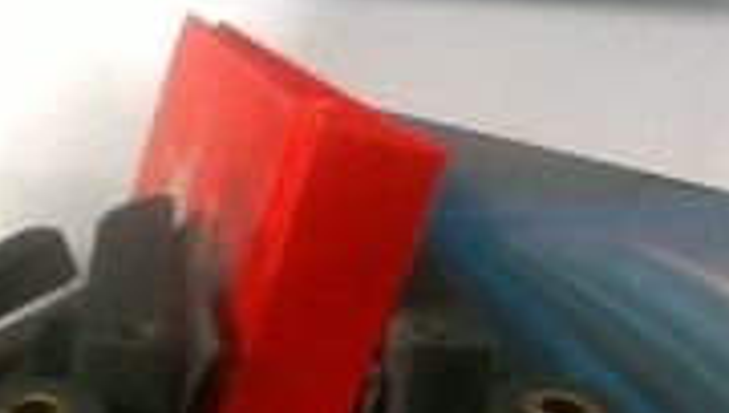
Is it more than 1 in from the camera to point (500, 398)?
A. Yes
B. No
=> A. Yes
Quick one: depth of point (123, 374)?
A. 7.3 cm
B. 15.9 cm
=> A. 7.3 cm
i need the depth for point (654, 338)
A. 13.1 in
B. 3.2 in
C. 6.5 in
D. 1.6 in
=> C. 6.5 in
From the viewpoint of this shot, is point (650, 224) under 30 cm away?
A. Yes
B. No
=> A. Yes
